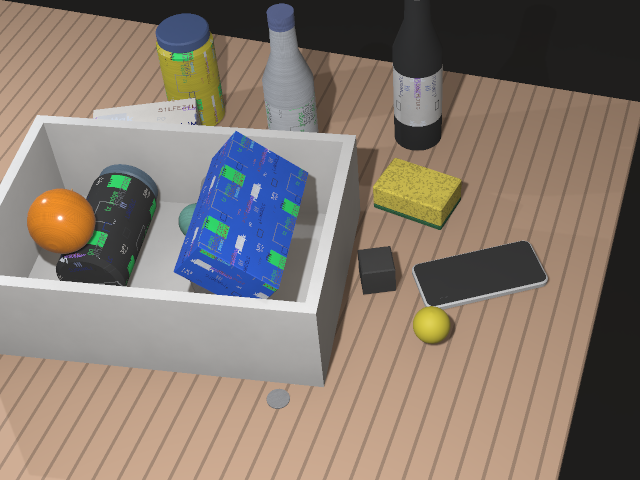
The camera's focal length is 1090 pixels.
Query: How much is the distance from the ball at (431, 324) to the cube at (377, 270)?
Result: Around 0.09 metres.
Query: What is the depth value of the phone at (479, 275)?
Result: Around 1.22 metres.
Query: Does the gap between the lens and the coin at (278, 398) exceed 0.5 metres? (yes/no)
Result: Yes.
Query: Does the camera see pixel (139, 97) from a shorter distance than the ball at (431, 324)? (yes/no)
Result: No.
